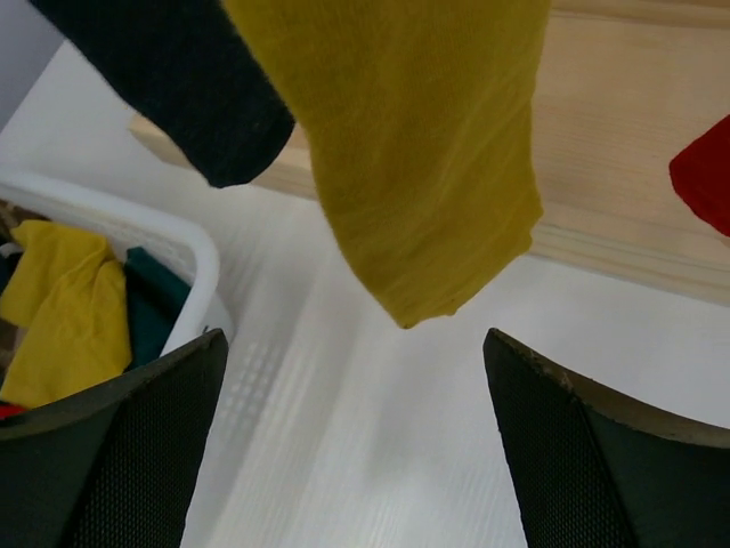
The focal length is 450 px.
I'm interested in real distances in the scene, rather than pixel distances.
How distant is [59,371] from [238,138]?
0.681ft

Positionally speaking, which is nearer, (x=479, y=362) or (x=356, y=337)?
(x=479, y=362)

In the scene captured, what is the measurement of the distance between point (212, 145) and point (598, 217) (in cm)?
21.7

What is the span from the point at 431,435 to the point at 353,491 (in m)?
0.063

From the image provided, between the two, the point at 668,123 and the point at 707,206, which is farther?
the point at 668,123

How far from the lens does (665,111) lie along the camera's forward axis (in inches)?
12.89

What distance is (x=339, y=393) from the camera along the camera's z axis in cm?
31.2

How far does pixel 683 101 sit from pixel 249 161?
0.321 meters

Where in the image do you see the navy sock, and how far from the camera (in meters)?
[172, 80], 0.169 meters

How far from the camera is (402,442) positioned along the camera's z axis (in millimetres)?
292

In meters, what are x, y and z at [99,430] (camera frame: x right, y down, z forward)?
(-0.048, 0.028, 0.080)

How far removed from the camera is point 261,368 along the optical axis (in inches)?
13.05

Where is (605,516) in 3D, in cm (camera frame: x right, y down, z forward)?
(4.3, 4.2, 7.9)

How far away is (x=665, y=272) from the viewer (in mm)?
267

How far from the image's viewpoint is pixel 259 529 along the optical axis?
293 mm

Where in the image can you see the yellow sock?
[422, 160]

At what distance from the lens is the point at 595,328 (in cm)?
28.9

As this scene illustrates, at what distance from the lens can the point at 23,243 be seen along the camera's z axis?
328 millimetres

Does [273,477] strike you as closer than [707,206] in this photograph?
No
